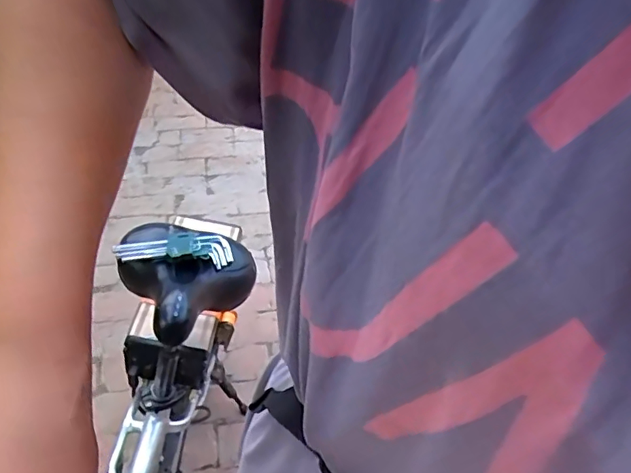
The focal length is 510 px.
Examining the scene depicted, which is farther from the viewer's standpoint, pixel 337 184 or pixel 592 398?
pixel 337 184

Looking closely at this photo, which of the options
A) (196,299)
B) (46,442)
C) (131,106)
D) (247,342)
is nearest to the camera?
(46,442)

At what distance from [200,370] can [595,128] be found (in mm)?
912

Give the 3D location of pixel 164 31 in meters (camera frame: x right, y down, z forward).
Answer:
(-0.075, -0.102, 0.250)

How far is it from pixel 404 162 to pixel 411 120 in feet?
0.051

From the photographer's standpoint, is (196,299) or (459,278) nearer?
(459,278)

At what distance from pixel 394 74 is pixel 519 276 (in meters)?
0.086

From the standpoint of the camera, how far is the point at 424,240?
0.182 m

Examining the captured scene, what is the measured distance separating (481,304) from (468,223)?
0.026m

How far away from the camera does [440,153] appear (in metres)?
0.173

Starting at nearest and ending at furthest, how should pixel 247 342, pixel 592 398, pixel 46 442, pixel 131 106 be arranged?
pixel 592 398 < pixel 46 442 < pixel 131 106 < pixel 247 342

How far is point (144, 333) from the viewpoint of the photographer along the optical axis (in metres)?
0.956

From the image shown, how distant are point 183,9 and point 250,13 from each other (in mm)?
35

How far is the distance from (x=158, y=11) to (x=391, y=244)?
158 mm

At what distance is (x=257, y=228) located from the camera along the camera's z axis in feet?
6.846

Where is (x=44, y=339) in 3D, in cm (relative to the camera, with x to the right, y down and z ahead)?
(-10.8, 4.1, 19.8)

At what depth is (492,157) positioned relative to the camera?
0.516ft

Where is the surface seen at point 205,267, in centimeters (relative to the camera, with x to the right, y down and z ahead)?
(-16.8, 4.7, 77.6)

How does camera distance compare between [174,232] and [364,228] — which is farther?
[174,232]

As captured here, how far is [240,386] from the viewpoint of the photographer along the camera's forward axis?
4.937 ft

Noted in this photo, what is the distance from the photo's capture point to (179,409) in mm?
977

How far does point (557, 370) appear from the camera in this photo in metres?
0.165

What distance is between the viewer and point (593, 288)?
153 millimetres
